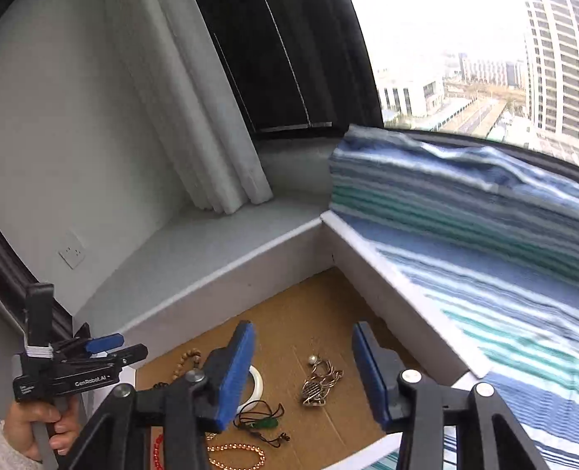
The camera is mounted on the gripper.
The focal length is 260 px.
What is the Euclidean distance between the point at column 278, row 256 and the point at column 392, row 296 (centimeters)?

About 18.4 cm

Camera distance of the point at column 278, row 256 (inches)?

About 15.2 in

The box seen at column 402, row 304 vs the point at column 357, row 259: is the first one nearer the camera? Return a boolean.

True

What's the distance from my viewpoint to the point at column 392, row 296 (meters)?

About 0.261 m

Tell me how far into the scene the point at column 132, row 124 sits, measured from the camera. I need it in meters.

About 0.679 m

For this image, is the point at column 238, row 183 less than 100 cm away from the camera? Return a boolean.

True

